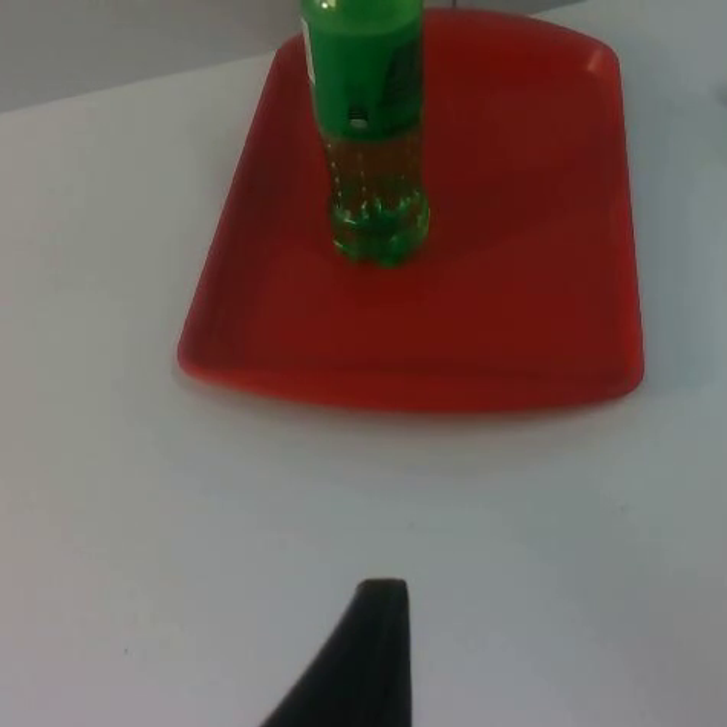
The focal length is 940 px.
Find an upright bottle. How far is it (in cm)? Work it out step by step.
Position in the image: (371, 136)
Edges: (321, 134), (422, 131)
Size in the image = √((422 - 321)² + (134 - 131)²) = 101 px
True size ≈ 5.5 cm
Distance = focal length × true size / size in the image = 940 × 5.5 / 101 = 51.2 cm
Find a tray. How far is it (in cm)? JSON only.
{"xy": [551, 231], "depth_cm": 59.2}
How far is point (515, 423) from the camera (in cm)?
49.7
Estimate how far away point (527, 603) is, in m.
0.430
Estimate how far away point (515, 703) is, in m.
0.401
